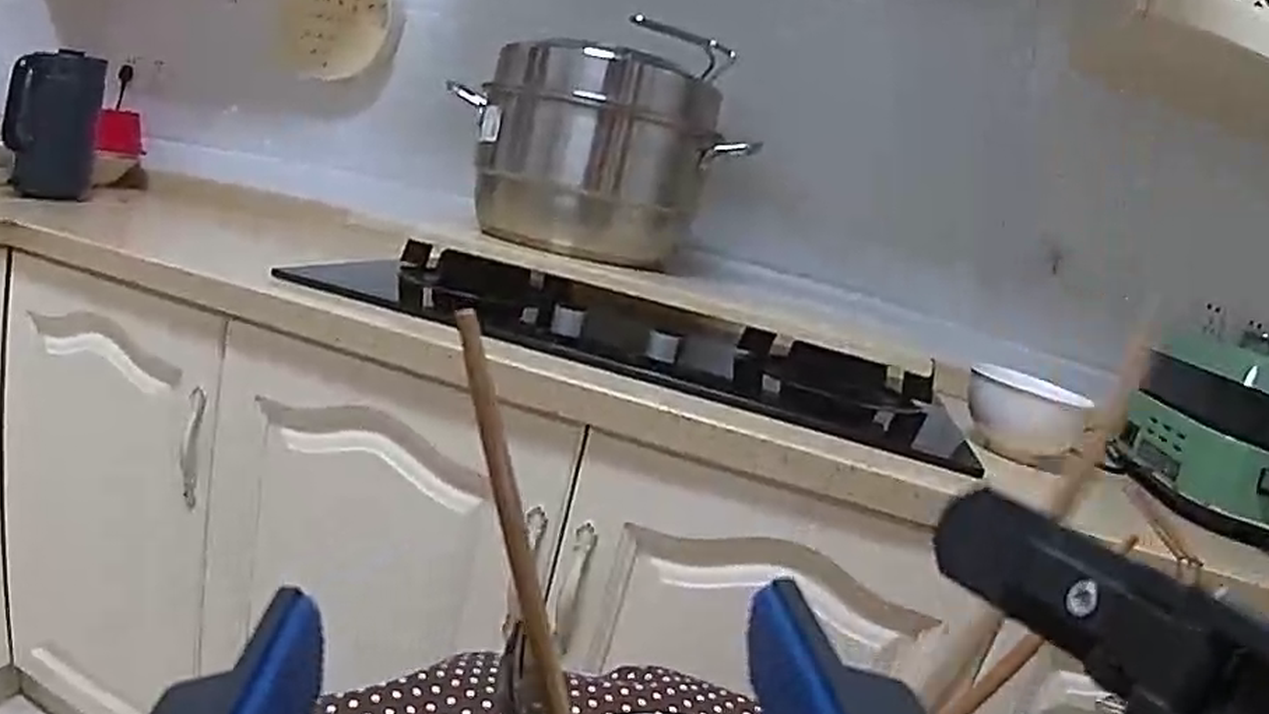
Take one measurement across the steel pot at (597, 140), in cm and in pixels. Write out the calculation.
True size ~ 29.1 cm
Opposite edges: (475, 179), (717, 125)
Apparent size = sqrt((717 - 475)**2 + (179 - 125)**2) = 248 px
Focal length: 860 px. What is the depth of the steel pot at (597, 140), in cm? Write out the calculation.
Depth = focal length * true size / apparent size = 860 * 29.1 / 248 = 100.9 cm
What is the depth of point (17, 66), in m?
1.09
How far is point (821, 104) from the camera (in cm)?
116.4
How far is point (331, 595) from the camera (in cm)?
88.1
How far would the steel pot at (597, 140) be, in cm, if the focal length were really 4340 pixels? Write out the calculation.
Depth = focal length * true size / apparent size = 4340 * 29.1 / 248 = 509.2 cm
